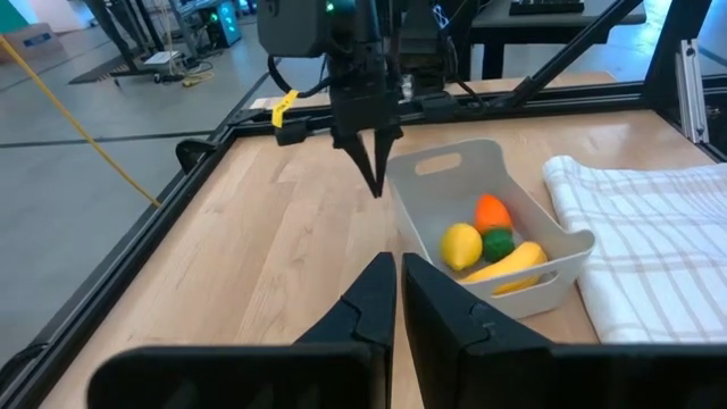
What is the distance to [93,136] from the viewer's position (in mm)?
2979

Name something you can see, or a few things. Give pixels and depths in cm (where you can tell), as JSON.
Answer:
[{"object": "lemon", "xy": [460, 243], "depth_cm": 36.4}, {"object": "banana", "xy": [508, 264]}, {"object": "carrot", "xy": [491, 213], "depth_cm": 38.9}]

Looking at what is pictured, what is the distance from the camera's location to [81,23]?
207.58 inches

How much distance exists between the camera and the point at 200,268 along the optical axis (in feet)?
1.442

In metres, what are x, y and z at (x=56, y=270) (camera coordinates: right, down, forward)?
(-1.516, 0.306, 1.777)

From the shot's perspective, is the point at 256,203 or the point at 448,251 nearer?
the point at 448,251

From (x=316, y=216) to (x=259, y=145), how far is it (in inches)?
9.77

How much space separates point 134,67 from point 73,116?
0.892 m

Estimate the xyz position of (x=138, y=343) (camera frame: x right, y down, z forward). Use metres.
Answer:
(-0.230, 0.137, 0.367)

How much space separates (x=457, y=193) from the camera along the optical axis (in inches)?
16.87

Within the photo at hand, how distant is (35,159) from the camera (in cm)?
279.2

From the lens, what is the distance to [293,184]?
0.551 metres

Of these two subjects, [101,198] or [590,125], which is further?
[101,198]

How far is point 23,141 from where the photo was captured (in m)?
3.097

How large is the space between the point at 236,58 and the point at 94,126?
167.6 centimetres

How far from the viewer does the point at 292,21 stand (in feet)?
0.894

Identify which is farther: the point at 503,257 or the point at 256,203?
the point at 256,203

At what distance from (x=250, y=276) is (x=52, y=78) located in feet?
18.535
